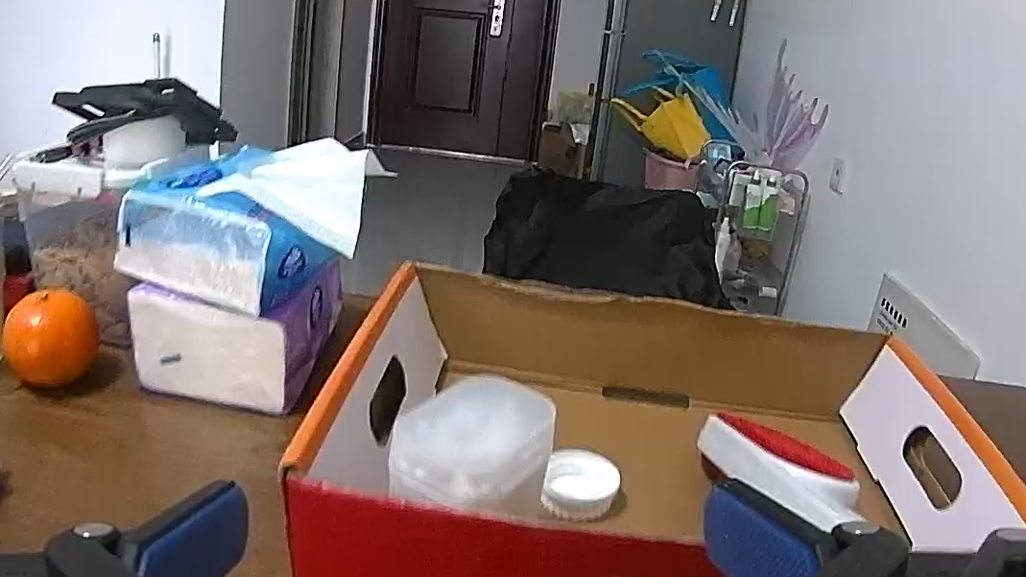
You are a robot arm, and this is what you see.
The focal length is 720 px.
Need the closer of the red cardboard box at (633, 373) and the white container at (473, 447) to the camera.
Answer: The white container.
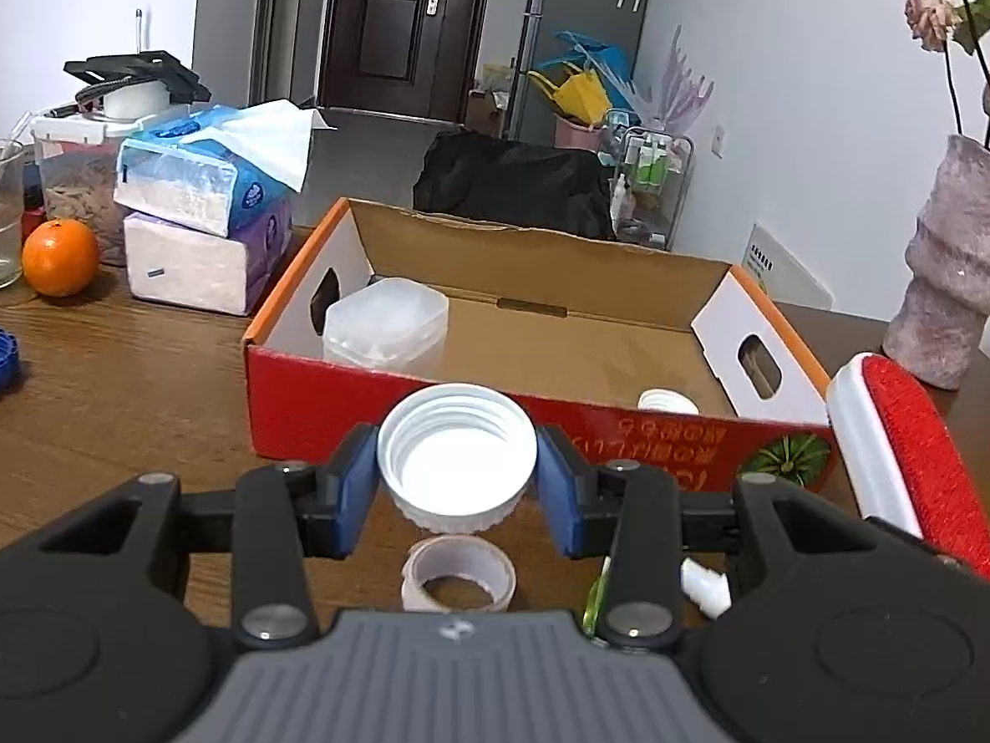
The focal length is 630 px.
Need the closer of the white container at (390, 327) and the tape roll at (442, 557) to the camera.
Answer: The tape roll.
